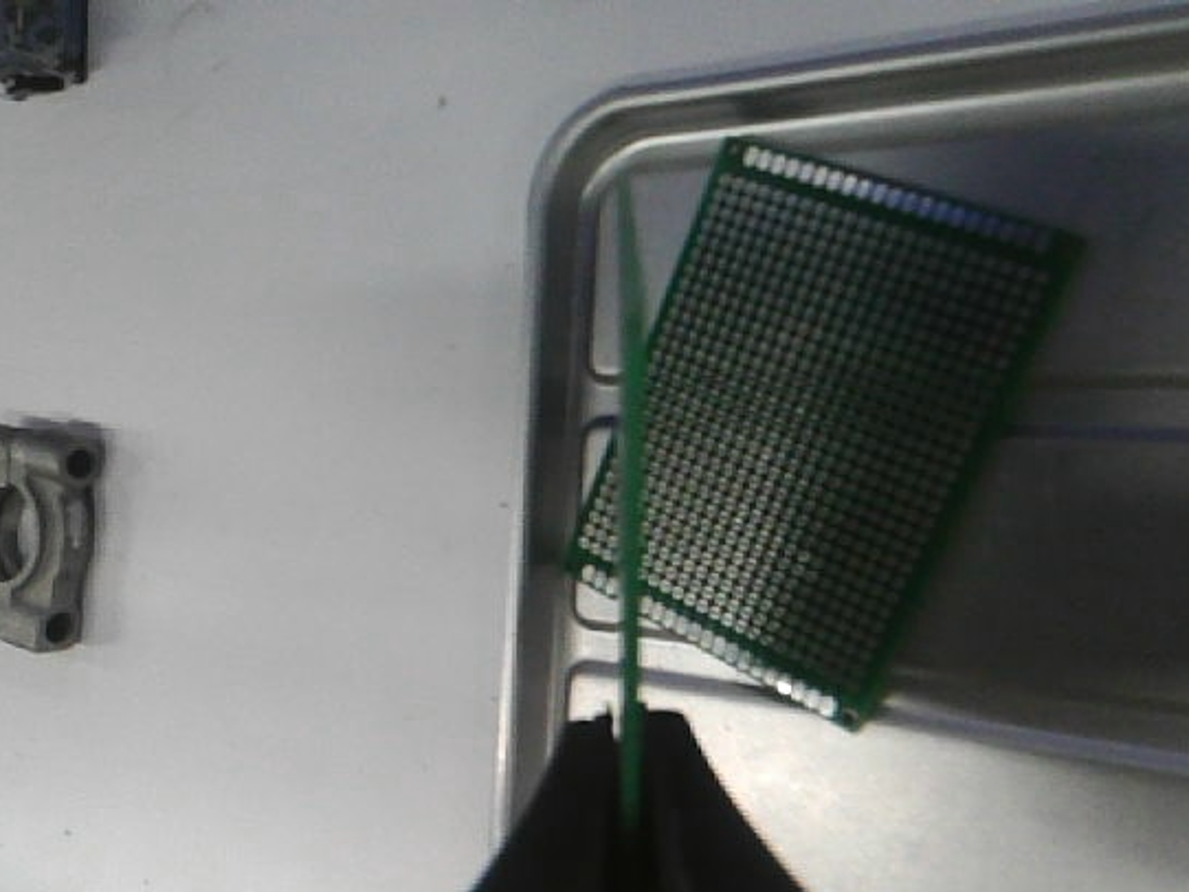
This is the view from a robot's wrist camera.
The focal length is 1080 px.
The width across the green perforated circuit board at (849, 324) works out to 59 mm.
